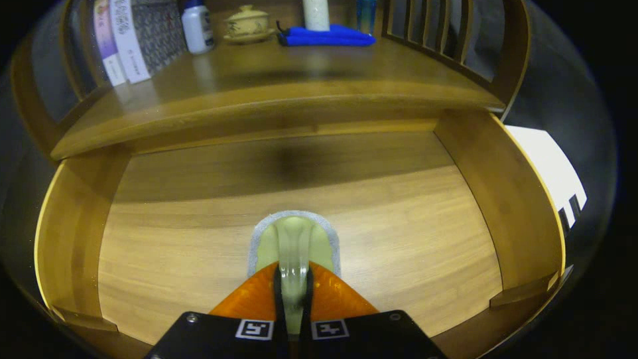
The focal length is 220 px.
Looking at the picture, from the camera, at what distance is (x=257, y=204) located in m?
0.214

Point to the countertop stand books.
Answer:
(137, 20)

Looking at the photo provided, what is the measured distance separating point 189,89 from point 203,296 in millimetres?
219

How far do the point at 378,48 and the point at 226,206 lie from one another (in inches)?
12.85

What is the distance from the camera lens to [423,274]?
17.2 centimetres

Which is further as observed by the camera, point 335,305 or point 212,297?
point 212,297

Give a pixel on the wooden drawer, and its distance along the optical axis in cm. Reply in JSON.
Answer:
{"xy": [413, 245], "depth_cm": 19.3}

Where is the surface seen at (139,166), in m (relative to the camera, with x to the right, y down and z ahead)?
(-0.255, -0.021, 0.234)

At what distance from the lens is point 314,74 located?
173 mm

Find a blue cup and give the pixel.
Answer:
[366,6]

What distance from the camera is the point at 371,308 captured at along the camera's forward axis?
0.081m

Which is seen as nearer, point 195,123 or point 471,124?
point 195,123

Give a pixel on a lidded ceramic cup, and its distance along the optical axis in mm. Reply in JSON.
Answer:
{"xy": [247, 24], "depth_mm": 224}

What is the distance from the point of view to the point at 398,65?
0.210 meters

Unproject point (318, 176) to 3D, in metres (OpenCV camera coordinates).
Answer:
(-0.001, -0.004, 0.241)

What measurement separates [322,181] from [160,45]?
0.320 metres

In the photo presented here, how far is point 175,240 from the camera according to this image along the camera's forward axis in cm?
17.9

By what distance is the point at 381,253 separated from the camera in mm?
187

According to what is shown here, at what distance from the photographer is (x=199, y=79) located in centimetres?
17.1

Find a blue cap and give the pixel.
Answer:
(194, 0)

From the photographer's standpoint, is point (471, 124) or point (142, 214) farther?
point (471, 124)

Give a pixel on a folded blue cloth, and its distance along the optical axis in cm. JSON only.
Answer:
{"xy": [327, 36], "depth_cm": 23.9}

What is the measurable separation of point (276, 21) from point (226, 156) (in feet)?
0.980
